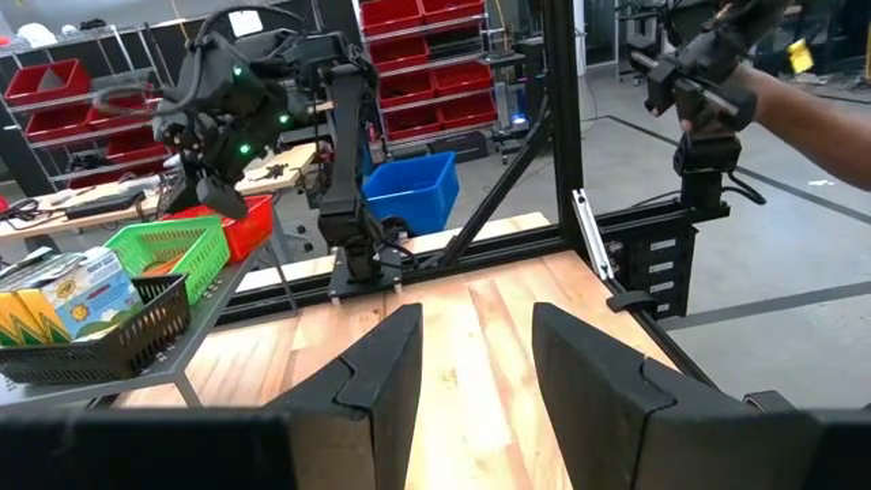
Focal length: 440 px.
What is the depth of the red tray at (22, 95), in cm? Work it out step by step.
Actual span ≈ 33.3 cm
Opposite edges: (43, 65), (50, 100)
Span in pixels = sqrt((50 - 43)^2 + (100 - 65)^2) = 36 px
Depth = focal length * actual span / span in pixels = 440 * 33.3 / 36 = 407.0 cm
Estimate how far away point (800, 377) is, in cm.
143.8
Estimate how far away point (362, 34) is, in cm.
409.4
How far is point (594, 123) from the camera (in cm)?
456.3
